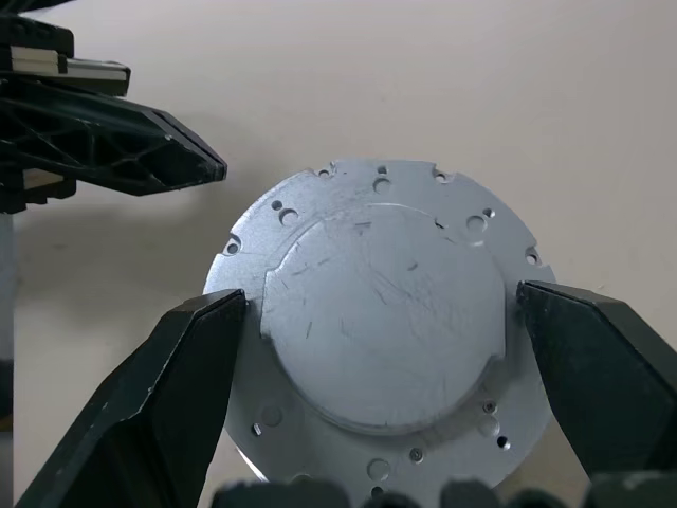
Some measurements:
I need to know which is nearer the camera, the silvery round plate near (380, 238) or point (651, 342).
Point (651, 342)
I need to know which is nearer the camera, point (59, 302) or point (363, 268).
Point (363, 268)
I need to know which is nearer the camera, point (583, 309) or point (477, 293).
Point (583, 309)
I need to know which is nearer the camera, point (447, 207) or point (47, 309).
Point (447, 207)
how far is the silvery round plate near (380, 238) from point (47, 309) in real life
164 mm
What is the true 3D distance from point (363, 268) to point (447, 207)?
27 mm
